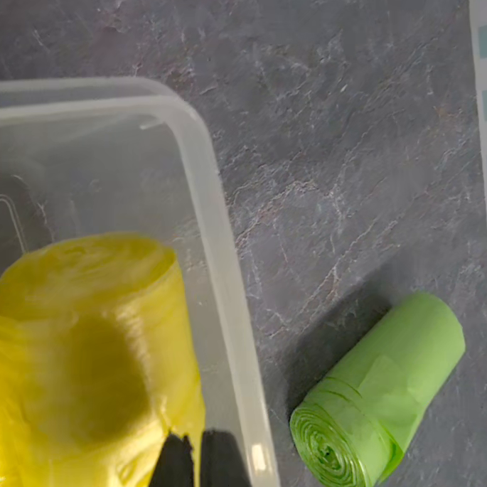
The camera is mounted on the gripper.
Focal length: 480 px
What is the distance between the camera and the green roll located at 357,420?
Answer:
24.6 centimeters
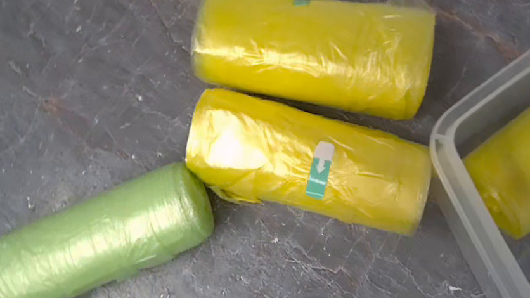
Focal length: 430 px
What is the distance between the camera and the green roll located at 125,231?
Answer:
24.4 centimeters
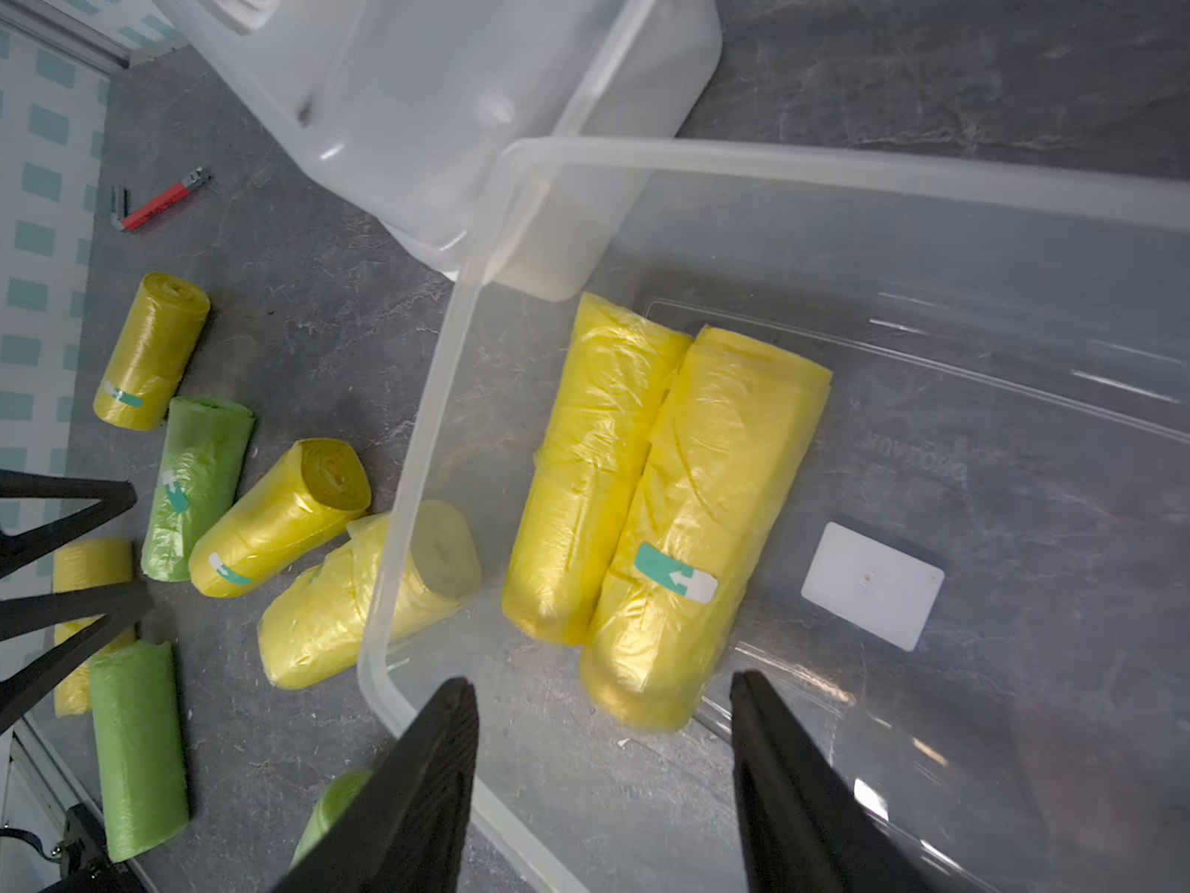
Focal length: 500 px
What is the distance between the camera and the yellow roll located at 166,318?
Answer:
41.0 centimeters
